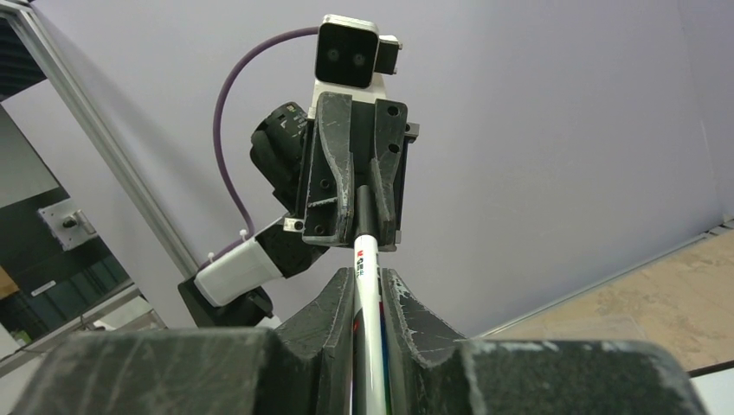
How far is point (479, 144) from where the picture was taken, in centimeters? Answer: About 72.6 cm from the camera.
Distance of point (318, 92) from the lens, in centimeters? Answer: About 27.2 cm from the camera.
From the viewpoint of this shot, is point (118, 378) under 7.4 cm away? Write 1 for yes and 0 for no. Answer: 1
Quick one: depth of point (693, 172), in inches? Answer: 29.8 in, roughly.
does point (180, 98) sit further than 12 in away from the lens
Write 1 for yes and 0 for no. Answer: 1
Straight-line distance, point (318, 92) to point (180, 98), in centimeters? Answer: roughly 53.7 cm
